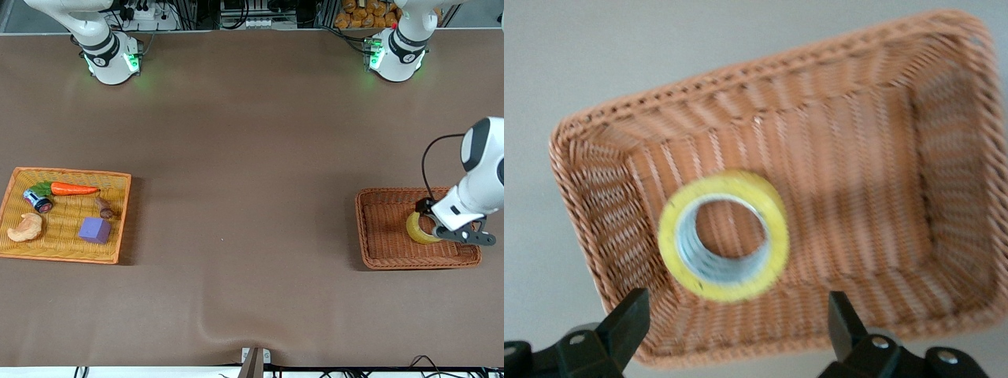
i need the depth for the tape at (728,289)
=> 26.8 centimeters
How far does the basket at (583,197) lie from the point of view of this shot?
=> 26.7 centimeters
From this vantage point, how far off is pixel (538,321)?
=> 36.9 centimeters
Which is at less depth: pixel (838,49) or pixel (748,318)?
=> pixel (838,49)
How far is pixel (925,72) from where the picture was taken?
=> 23.9 centimeters
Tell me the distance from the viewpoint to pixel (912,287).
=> 27.9 centimeters
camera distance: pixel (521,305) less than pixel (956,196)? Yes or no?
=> no
